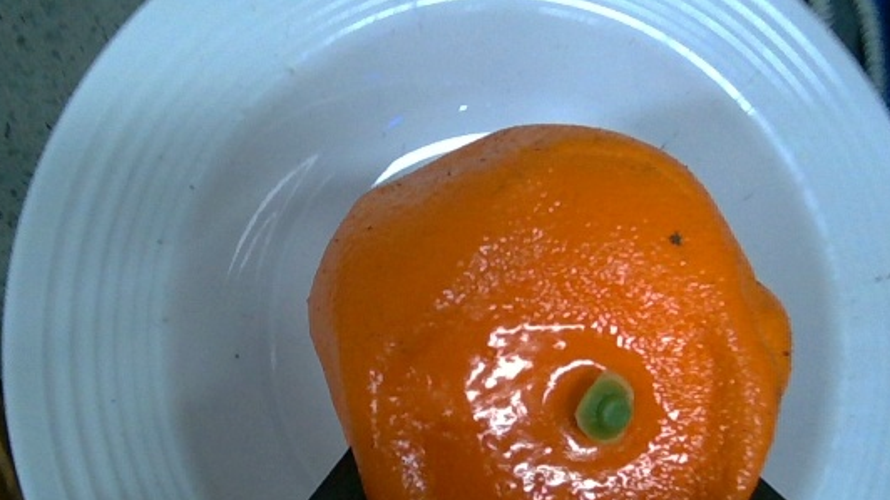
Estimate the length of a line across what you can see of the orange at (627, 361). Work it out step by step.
Physical size: about 5.8 cm
Opposite edges: (354, 448), (783, 313)
Size in the image = sqrt((783 - 354)^2 + (448 - 313)^2) = 450 px
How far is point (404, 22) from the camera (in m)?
0.15
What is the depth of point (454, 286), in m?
0.08
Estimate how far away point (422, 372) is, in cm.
7.6
